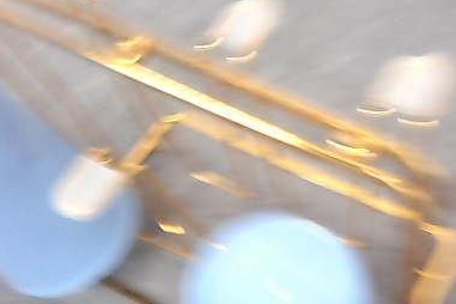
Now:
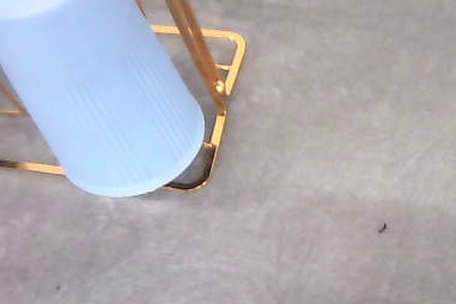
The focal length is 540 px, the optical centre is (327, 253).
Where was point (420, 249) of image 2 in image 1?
out of view
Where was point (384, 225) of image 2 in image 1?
out of view
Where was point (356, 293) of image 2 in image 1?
out of view
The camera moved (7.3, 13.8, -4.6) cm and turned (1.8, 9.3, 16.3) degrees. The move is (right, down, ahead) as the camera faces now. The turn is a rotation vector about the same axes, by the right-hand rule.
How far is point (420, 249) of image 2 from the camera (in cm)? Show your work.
In image 1: out of view, so can't triangulate
Depth ≈ 31.3 cm
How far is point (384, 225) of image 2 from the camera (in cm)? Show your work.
In image 1: out of view, so can't triangulate
Depth ≈ 32.1 cm
